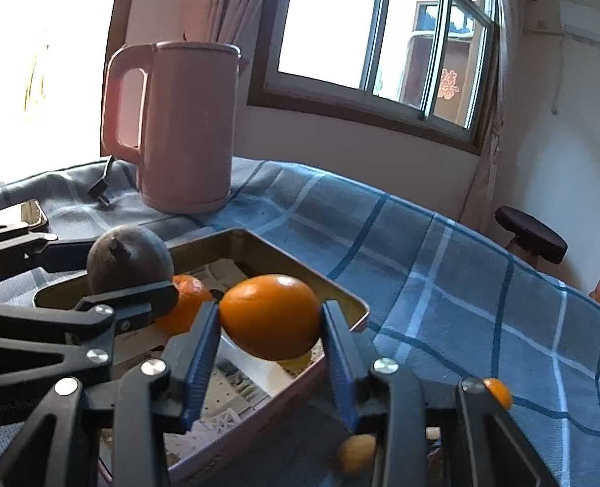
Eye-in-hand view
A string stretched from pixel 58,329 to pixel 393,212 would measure 39.4 cm.
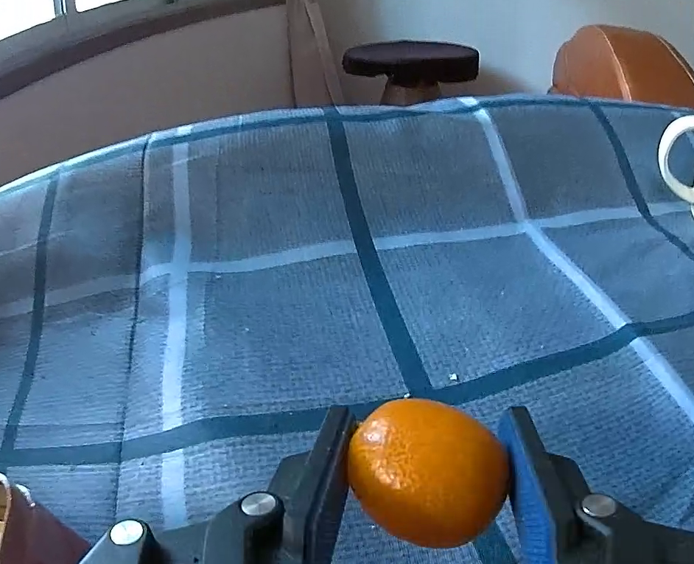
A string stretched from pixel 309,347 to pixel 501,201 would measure 15.7 cm.
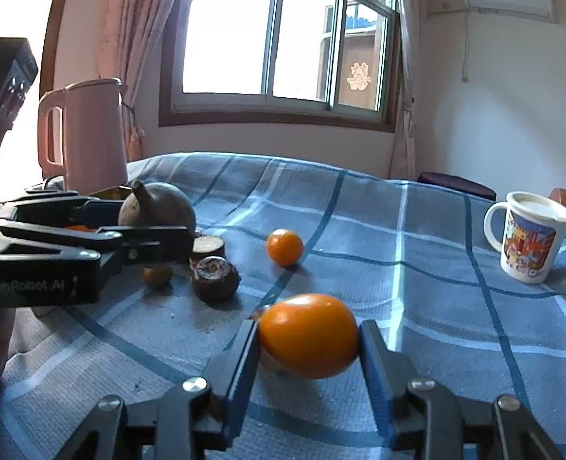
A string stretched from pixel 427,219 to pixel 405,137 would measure 217.2 cm.
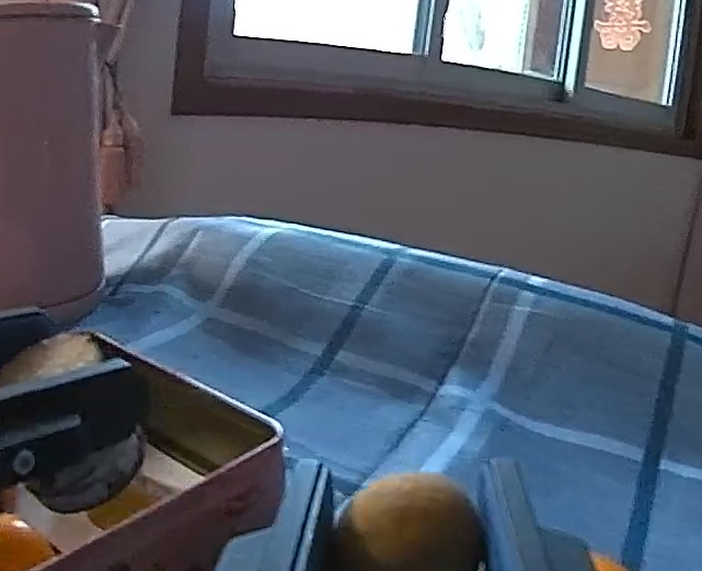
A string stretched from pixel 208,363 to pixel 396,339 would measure 12.0 cm.
